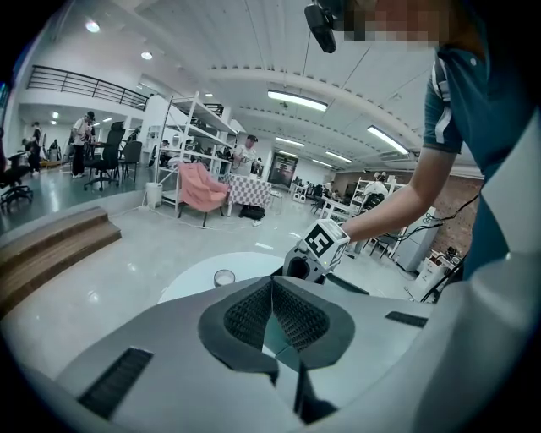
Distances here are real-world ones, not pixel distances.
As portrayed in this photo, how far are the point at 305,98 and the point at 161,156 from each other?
218.99 inches

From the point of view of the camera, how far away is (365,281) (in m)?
1.73

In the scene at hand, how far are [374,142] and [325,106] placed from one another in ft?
9.02

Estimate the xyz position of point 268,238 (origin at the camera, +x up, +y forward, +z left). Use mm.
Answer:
(-439, 2259, 56)

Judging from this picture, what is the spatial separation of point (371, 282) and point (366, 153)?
5313 millimetres

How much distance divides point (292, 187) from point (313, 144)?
90.59 inches

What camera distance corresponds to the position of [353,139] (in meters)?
3.94

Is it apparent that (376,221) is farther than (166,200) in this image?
No

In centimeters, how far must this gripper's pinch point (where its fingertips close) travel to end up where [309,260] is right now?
20.3

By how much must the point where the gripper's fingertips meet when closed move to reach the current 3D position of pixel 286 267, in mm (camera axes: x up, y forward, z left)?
(-96, 231, -33)

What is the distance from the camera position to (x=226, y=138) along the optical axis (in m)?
3.96

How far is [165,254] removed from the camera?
45.37 inches

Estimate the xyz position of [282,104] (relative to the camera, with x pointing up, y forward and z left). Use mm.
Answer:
(2750, 2599, -280)

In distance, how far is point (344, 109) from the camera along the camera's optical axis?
248.6 cm

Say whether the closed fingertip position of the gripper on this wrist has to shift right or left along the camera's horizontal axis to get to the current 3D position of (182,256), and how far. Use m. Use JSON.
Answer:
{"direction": "left", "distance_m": 1.010}

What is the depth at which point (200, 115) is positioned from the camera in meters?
2.28

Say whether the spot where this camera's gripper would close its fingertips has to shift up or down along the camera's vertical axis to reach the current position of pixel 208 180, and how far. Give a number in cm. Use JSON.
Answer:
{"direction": "up", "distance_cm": 71.7}

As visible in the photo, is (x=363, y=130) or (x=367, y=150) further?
(x=367, y=150)

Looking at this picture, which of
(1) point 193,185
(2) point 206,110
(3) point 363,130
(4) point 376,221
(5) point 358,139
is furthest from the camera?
(5) point 358,139

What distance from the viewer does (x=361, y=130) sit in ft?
10.24

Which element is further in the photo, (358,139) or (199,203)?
(358,139)

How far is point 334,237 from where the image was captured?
0.22 meters

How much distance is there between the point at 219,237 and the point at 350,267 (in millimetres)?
2334

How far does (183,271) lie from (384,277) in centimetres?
332.4

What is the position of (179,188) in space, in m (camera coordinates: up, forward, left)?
(0.489, 2.050, 1.706)

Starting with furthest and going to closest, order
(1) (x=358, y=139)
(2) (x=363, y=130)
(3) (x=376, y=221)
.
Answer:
(1) (x=358, y=139) → (2) (x=363, y=130) → (3) (x=376, y=221)

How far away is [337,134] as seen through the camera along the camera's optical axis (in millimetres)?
3975
